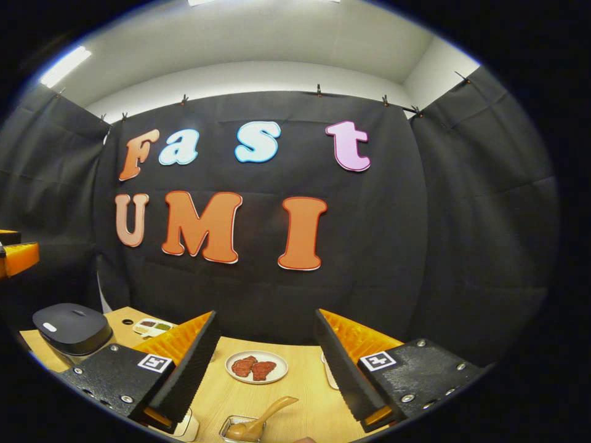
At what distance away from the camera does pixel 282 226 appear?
74.4cm

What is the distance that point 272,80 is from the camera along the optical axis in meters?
0.888

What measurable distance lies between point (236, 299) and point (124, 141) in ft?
4.028

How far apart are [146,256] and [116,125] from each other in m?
1.068

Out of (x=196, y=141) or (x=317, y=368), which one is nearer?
(x=317, y=368)

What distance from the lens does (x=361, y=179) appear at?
30.44 inches

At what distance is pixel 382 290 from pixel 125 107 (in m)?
2.086

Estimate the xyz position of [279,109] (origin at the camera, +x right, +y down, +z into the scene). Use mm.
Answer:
(-55, -606, 799)

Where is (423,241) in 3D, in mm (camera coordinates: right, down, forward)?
(574, 94, 738)

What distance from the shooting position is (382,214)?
29.74 inches

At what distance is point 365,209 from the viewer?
75.7 cm

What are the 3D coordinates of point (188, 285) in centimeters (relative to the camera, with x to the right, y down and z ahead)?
(-45.2, 31.4, 71.7)

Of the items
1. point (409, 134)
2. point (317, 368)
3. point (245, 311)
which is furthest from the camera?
point (409, 134)

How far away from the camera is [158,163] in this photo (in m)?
0.762

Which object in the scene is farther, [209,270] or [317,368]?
[209,270]

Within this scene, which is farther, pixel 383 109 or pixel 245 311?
pixel 383 109

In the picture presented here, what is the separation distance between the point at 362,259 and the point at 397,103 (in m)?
1.087

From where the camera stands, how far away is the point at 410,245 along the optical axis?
738 mm

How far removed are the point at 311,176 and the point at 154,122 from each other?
95.5 cm

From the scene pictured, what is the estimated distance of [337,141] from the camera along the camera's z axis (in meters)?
0.790

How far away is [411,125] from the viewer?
87.3cm

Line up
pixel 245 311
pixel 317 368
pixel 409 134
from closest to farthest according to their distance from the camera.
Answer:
pixel 317 368, pixel 245 311, pixel 409 134

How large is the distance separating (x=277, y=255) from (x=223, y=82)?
1.192 m
